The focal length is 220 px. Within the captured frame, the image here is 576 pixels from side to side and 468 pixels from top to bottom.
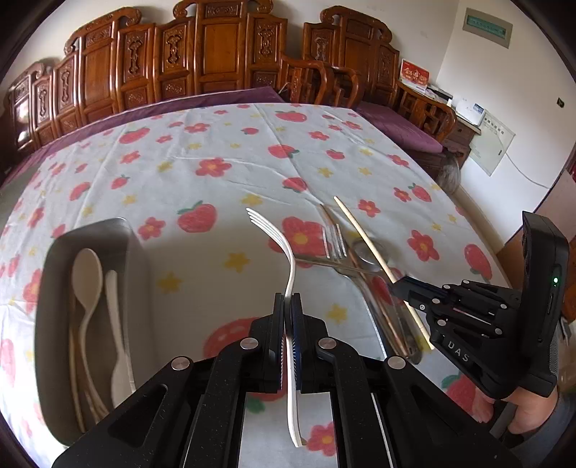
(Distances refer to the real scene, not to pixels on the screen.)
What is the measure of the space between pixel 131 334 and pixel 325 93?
79.3cm

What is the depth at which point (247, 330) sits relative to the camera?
0.596 ft

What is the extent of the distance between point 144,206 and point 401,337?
0.346 metres

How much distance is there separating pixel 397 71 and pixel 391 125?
73.7 cm

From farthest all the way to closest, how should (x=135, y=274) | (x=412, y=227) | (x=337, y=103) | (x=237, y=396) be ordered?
(x=337, y=103) → (x=412, y=227) → (x=135, y=274) → (x=237, y=396)

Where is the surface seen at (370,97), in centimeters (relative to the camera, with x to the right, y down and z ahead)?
(54.2, -96.2, 113.9)

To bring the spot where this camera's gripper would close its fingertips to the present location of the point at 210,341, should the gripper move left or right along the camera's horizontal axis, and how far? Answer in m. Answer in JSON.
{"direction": "left", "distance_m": 0.067}

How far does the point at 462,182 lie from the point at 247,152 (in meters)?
1.807

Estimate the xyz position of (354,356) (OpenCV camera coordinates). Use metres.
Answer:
(0.023, 0.039, 0.067)

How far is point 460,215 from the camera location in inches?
13.66

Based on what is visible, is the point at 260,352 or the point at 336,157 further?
the point at 336,157

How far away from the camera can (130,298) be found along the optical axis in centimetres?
13.2

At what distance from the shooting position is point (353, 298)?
0.214 m

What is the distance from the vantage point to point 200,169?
0.306 metres

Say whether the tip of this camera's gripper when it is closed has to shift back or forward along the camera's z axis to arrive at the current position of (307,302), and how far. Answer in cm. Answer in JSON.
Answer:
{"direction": "forward", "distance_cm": 7.6}

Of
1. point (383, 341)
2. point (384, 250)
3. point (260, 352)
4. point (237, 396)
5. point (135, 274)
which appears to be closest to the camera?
point (237, 396)

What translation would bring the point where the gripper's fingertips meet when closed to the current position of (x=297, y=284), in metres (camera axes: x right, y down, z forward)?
(0.010, 0.004, 0.086)

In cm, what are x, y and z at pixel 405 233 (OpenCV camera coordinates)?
(16.8, -1.6, 28.4)

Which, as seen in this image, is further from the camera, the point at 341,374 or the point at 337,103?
the point at 337,103

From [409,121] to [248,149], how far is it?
1179 mm

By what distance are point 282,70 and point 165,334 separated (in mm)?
1252

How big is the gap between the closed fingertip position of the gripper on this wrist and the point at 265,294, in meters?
0.078

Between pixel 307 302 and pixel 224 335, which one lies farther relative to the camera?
pixel 307 302

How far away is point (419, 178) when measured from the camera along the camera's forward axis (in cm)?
39.6

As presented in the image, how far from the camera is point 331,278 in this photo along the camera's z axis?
0.225 meters

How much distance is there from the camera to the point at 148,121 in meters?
0.418

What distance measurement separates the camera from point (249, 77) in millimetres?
915
